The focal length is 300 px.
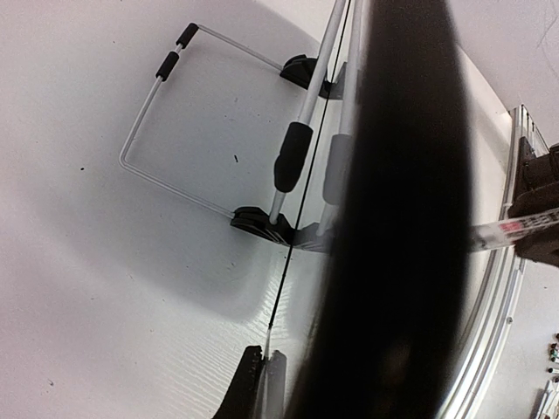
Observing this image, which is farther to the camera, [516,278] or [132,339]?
[516,278]

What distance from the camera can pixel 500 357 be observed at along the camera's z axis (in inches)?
12.35

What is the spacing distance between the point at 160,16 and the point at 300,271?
11.03 inches

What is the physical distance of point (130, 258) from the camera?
19.6cm

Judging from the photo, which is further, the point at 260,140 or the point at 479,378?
the point at 479,378

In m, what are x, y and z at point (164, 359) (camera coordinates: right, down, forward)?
(-0.078, 0.113, 0.188)

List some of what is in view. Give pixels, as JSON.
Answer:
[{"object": "wire stand", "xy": [157, 113]}]

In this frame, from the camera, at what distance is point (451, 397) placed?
0.850 ft

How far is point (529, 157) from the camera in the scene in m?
0.423

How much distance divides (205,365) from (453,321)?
0.933ft

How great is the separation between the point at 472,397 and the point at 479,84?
0.540 meters

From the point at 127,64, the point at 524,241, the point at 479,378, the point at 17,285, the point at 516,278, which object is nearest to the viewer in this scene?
the point at 524,241

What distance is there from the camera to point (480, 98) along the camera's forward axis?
0.435 m

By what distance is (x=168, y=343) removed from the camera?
0.629 ft

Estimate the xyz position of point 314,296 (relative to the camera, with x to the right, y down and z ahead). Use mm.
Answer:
(35, 76, 237)

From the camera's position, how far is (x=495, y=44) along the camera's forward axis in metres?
0.413

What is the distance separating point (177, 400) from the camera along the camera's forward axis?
0.182m

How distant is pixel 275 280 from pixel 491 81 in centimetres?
62.2
